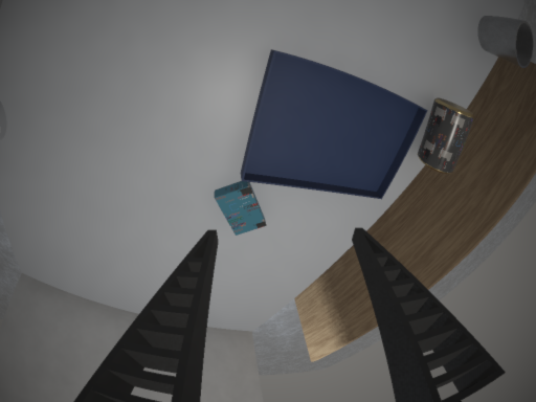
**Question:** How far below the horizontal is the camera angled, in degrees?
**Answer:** 50

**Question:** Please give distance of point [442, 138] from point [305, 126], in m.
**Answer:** 0.22

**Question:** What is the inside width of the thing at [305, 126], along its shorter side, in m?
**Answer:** 0.17

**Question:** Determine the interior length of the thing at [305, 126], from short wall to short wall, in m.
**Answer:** 0.25

